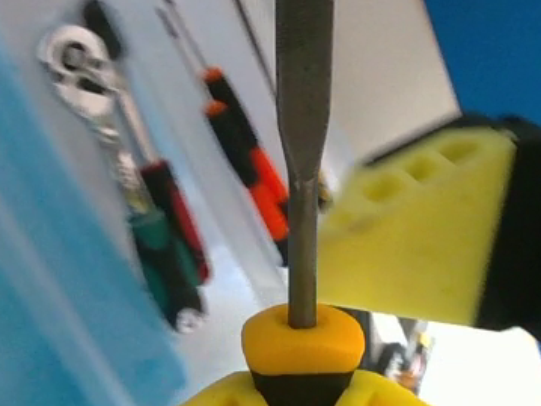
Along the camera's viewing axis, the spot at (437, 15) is 601 millimeters out.
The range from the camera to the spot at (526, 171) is 153 millimeters.
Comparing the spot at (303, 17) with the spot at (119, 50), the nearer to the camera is the spot at (303, 17).
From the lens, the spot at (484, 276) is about 165 millimeters away.
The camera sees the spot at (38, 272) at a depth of 245 millimeters.
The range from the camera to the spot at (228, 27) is 321 millimeters.
